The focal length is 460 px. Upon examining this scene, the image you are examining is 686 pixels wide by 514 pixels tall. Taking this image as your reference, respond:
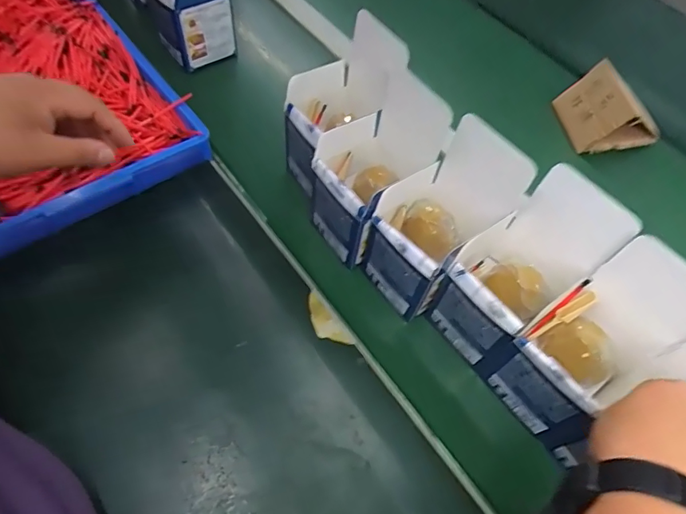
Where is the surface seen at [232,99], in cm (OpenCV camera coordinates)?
(-15.8, -22.5, 65.5)

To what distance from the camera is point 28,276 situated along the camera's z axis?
0.47 m

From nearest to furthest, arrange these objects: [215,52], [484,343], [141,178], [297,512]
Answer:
[297,512] < [484,343] < [141,178] < [215,52]

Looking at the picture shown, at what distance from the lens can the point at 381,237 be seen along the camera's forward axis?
43.2 cm

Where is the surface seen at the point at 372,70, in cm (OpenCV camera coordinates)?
(3.1, -19.5, 47.7)

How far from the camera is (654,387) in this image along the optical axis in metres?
0.31

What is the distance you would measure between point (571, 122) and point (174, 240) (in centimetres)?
56.0

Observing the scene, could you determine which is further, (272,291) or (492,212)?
(272,291)

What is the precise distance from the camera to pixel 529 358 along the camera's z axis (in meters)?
0.38

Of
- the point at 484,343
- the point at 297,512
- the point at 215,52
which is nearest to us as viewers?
the point at 297,512

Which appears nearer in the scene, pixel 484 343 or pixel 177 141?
pixel 484 343

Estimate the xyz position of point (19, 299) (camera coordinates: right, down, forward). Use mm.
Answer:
(-326, 43, 462)

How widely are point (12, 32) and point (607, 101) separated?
0.73m

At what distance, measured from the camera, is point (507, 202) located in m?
0.40

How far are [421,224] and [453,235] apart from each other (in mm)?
32

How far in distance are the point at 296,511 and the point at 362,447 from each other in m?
0.07

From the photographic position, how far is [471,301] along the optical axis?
0.40 metres

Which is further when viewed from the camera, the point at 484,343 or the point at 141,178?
the point at 141,178

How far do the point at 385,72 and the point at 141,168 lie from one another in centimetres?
27.4

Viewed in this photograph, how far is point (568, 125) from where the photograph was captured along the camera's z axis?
65.6 centimetres

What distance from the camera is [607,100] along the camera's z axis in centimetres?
61.5

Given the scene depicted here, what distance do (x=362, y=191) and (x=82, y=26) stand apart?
40.8 cm

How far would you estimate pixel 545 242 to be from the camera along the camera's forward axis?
40.5 cm
